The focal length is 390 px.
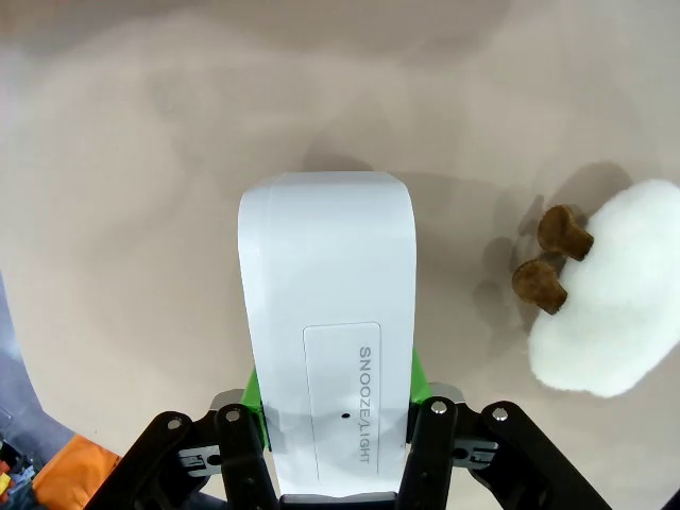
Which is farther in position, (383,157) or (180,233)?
(180,233)

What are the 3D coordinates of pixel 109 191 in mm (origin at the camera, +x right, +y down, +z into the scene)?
(-126, -38, 184)

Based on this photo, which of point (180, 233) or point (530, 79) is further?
point (180, 233)

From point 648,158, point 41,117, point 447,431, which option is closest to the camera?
point 447,431

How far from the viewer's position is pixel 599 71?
0.416 feet

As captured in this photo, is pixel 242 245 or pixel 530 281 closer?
pixel 242 245

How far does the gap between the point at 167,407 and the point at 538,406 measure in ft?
0.761

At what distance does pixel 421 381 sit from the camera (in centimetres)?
12.1

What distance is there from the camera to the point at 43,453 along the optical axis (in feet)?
6.483

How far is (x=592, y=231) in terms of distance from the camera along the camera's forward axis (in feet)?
0.419

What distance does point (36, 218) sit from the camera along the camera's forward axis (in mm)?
201

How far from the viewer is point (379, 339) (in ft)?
0.339

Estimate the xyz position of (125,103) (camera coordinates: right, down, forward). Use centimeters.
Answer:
(-11.0, -8.1, 16.6)

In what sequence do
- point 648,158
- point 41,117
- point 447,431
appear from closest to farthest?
point 447,431 < point 648,158 < point 41,117

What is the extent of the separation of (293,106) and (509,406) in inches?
5.56

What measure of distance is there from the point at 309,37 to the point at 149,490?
0.170 m

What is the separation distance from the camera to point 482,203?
0.156 meters

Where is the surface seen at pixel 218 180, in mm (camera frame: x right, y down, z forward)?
(-57, -38, 172)

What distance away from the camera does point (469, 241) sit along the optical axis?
0.162 metres

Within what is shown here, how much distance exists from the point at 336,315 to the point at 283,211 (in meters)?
0.030

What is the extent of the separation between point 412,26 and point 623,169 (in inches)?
4.45

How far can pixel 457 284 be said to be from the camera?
16.9 centimetres

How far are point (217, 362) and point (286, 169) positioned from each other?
4.59 inches
